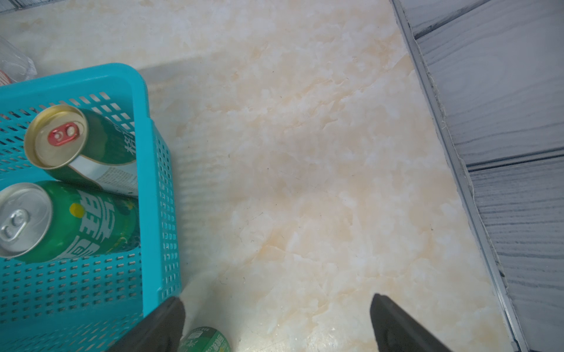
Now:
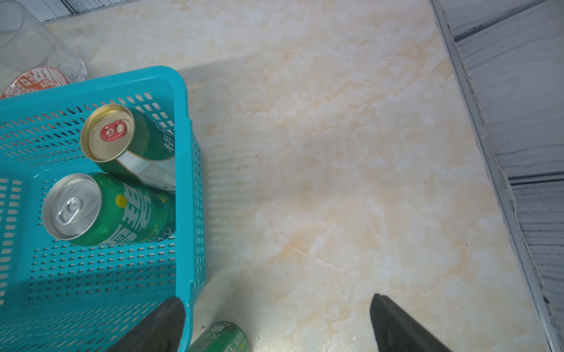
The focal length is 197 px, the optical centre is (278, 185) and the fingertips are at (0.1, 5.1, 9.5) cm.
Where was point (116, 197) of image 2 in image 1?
[71, 206]
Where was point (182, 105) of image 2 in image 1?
[142, 104]
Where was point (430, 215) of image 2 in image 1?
[398, 204]
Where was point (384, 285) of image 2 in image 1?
[359, 275]
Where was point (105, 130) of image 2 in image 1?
[54, 134]
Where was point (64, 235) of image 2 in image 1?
[9, 253]
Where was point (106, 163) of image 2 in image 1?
[57, 170]
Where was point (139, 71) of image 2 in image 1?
[90, 69]
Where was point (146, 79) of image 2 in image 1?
[100, 77]
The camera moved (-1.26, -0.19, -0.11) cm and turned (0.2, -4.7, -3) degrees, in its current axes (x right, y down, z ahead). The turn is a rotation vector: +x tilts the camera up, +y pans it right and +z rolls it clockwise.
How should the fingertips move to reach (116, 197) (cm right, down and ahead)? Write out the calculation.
Match in image 1: (71, 206)
Lens distortion: small, but non-square pixels can throw off triangulation
Estimated depth ≈ 17.5 cm
Right of the camera ≈ -14.3 cm
Down from the camera ≈ 0.9 cm
Offset = (right, down, depth) − fingertips = (-14.3, 0.9, 17.5) − (0.1, 5.1, 9.5) = (-14.4, -4.2, 8.0) cm
Between the fingers? no
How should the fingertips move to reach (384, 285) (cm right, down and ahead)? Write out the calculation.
Match in image 1: (359, 275)
Lens distortion: small
Corrected for the turn = (359, 275) rotated by (-0.2, 4.7, 3) degrees = (374, 284)
Shift in x = 374 − 384 = -10 px
Pixels from centre = 374 − 278 = 96 px
Depth = (focal length × move right − pixels from centre × move ahead) ÷ shift = (197 × (-1.26) − 96 × (-0.11)) ÷ (-10) = (-248.22 − (-10.56)) ÷ (-10) = -237.66 ÷ (-10) = 23.8 cm
Right of the camera ≈ 12.9 cm
Down from the camera ≈ 11.2 cm
Offset = (right, down, depth) − fingertips = (12.9, 11.2, 23.8) − (0.1, 5.1, 9.5) = (12.8, 6.1, 14.3) cm
Between the fingers? no
